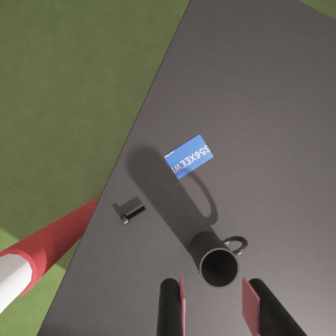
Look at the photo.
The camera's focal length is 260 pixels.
hand lateral shift for the mug ... Right: 0.070 metres.
the card separation from fingertips ... 0.395 metres.
the bolt left/right from fingers ... Left: 0.096 metres.
the bolt ahead of fingertips along the gripper's axis ... 0.363 metres.
fingers to the mug forward along the gripper's pointing direction ... 0.372 metres.
